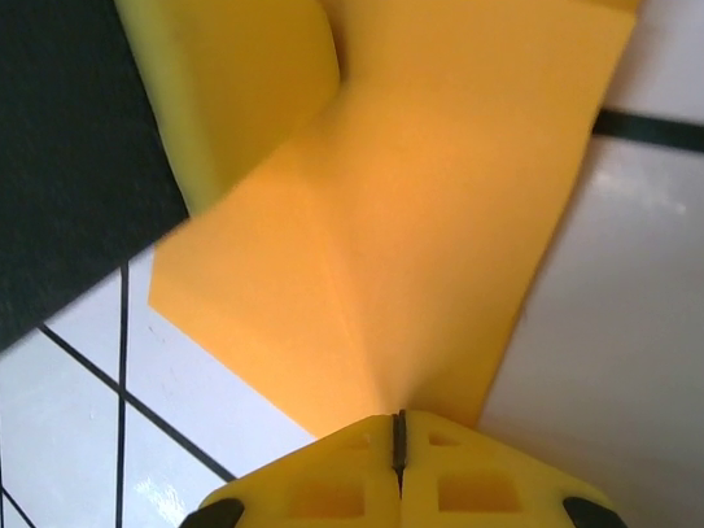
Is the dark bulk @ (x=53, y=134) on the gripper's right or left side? left
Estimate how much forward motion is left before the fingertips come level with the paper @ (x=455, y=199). ~11 mm
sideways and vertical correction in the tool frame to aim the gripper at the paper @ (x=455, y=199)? right: 9 mm; up: 43 mm
